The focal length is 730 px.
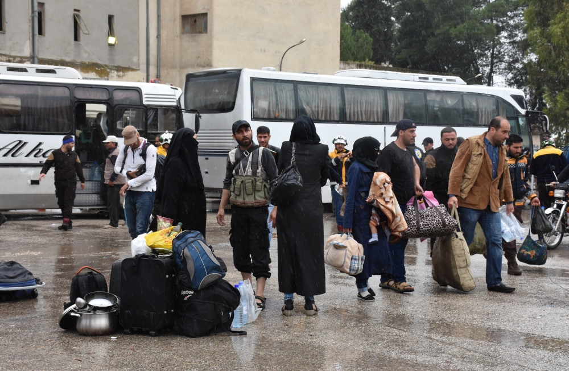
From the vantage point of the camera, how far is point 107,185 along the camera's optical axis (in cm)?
1573

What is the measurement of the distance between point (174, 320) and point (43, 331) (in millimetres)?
1133

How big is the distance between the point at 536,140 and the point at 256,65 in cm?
1765

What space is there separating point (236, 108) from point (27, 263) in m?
9.26

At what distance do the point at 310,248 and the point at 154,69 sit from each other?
102 ft

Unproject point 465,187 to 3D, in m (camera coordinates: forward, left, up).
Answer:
(8.15, -2.01, -0.02)

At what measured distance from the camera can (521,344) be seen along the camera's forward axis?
5.88m

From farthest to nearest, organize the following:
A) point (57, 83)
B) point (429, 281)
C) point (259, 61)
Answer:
point (259, 61) → point (57, 83) → point (429, 281)

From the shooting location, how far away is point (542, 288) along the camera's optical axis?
8.44m

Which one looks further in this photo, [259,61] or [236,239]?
[259,61]

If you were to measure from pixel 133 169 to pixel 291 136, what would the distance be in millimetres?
3742

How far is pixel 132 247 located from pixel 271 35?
108 feet

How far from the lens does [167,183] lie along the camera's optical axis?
7164mm

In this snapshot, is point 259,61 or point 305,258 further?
point 259,61

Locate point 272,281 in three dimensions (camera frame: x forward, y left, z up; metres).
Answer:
(8.69, 0.14, -1.15)

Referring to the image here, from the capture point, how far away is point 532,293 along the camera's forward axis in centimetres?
810

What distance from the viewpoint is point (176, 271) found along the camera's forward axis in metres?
6.17

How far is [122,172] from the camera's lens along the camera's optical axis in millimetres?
10828

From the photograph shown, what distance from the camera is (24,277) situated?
749cm

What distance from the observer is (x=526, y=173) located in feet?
55.9

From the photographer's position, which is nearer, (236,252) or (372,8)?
(236,252)

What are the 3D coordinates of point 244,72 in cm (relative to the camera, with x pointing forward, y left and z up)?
(1866, 101, 288)

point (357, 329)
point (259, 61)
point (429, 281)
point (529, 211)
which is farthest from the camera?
point (259, 61)
